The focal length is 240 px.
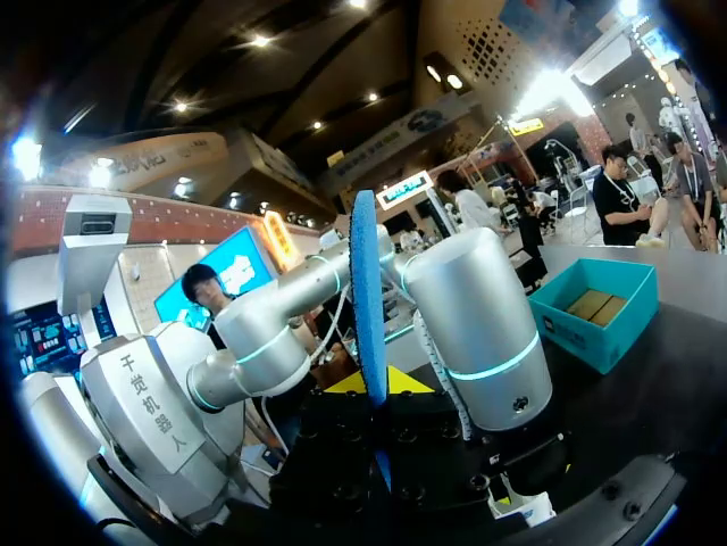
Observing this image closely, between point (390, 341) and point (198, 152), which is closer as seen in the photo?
point (390, 341)

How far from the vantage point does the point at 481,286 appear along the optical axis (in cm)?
16.8

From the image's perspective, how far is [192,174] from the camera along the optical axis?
2.692 m

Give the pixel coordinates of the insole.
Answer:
(366,284)

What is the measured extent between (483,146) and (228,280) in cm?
656.2

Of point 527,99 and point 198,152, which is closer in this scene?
point 198,152

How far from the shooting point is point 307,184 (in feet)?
19.184

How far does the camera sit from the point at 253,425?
1490 millimetres

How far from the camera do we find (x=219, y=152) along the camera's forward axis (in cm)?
335.7

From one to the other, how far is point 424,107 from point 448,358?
6900mm

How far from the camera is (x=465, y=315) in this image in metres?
0.172

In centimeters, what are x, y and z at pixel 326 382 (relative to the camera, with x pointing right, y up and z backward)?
(-46.0, -88.9, -189.8)

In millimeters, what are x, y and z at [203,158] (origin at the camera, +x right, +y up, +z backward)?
(-3095, 2129, -2952)

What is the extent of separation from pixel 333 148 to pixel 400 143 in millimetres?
1858

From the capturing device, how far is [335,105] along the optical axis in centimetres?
437.9

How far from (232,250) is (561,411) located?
174.3 cm

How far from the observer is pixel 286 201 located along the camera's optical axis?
5.326 metres

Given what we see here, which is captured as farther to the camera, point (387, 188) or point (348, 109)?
point (387, 188)
